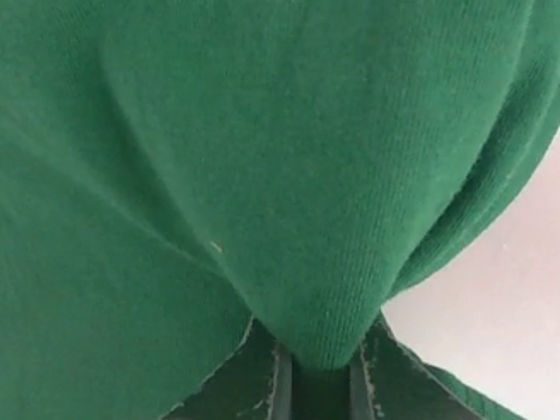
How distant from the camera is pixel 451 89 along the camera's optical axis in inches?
4.25

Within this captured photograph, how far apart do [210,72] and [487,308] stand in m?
0.410

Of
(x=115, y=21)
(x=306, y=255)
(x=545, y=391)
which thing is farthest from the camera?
(x=545, y=391)

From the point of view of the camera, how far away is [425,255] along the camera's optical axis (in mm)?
128

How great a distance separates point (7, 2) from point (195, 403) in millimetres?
99

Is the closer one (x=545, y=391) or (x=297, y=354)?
(x=297, y=354)

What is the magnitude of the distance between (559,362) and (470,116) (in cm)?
39.1

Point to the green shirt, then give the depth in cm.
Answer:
(209, 64), 12.6 cm

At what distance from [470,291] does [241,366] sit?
0.426m

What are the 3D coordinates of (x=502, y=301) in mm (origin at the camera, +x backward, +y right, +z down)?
(-477, 164, 67)

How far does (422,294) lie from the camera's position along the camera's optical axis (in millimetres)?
530

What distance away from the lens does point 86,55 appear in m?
0.141

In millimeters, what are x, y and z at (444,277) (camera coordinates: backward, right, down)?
(-514, 130, 53)

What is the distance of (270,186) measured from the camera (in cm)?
11.9

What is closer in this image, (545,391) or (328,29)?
(328,29)

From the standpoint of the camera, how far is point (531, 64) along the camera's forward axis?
12.4 cm

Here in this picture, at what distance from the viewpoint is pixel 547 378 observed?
45.4 cm

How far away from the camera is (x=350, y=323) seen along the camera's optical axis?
10.7 cm
